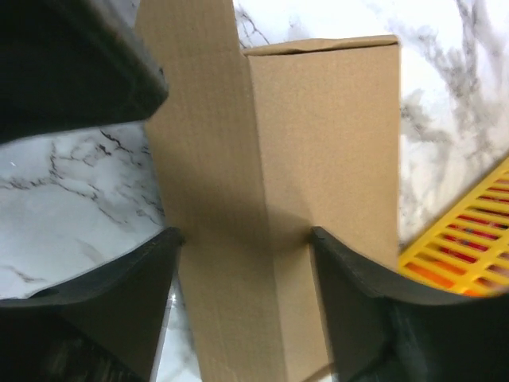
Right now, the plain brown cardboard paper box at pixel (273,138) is 0.050 m from the gripper tips.
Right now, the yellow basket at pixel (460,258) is 0.186 m from the gripper tips.
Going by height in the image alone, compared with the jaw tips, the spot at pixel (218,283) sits lower.
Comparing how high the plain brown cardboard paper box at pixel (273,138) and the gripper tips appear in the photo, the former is higher.
